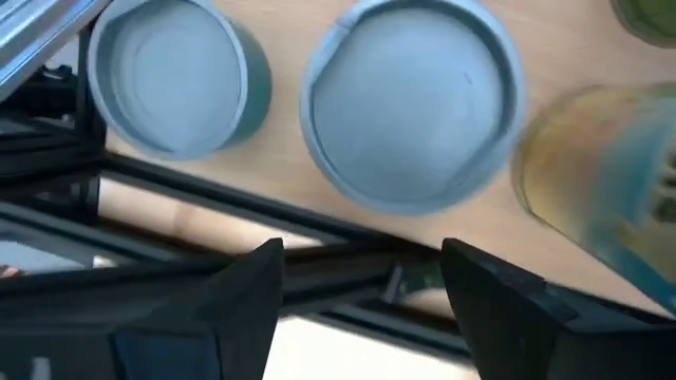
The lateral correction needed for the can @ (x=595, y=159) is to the right.
